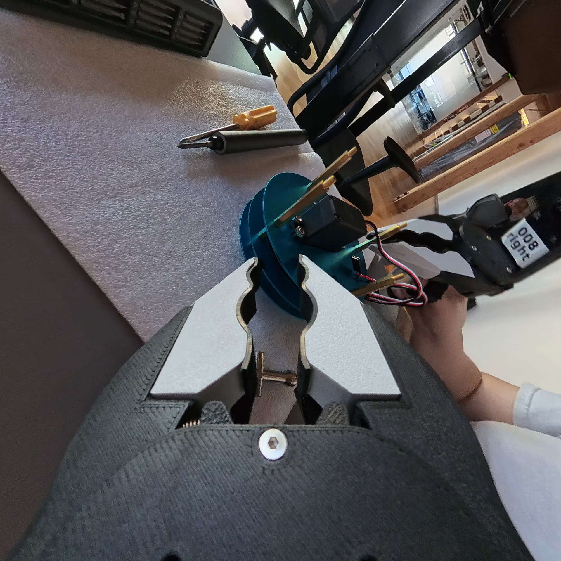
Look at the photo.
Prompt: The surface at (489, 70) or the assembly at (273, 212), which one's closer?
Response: the assembly at (273, 212)

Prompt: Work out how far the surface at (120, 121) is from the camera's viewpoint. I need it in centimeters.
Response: 14.9 centimeters

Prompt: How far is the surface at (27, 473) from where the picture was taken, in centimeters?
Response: 8.3 centimeters

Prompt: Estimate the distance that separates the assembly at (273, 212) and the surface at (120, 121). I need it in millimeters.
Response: 111 millimeters

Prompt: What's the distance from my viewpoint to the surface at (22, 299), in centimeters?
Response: 9.7 centimeters

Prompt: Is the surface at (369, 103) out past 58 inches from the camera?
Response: yes

